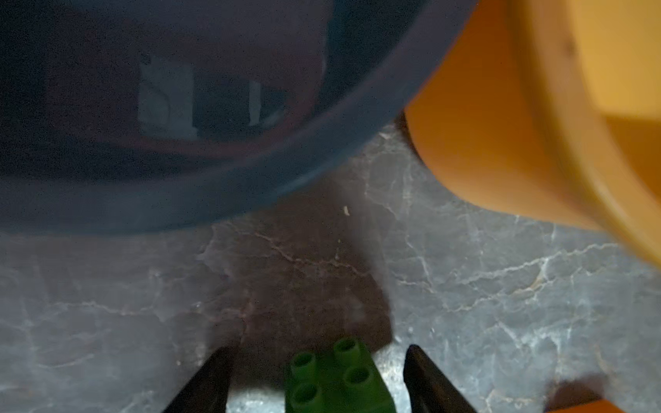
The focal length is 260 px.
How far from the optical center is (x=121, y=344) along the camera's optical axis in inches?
3.51

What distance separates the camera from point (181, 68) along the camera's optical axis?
0.085m

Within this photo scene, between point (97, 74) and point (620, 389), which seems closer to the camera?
point (97, 74)

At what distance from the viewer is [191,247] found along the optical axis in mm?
92

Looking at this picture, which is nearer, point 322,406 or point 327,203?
point 322,406

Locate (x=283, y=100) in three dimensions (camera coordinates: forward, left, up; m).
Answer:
(0.090, 0.016, 0.034)

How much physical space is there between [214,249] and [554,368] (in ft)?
0.502

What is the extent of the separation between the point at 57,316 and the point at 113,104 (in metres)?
0.071

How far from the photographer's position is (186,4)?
0.278 ft

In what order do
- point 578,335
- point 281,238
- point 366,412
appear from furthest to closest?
point 578,335 → point 281,238 → point 366,412

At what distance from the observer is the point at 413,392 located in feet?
0.287

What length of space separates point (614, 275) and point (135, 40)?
209 millimetres

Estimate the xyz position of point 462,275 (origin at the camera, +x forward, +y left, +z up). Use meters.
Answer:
(0.110, -0.054, -0.026)

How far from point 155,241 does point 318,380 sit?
0.235 feet

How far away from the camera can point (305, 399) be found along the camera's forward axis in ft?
0.260

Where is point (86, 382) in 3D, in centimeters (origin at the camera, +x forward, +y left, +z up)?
(8.8, 8.7, -5.8)

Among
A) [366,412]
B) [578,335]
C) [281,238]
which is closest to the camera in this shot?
[366,412]

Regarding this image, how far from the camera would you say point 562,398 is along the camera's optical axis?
0.398ft

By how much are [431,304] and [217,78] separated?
0.112 meters

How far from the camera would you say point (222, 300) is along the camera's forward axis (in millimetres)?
94

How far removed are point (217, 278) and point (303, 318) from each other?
1.38 inches

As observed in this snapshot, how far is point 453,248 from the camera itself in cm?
10.9

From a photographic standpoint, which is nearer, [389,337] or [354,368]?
[354,368]
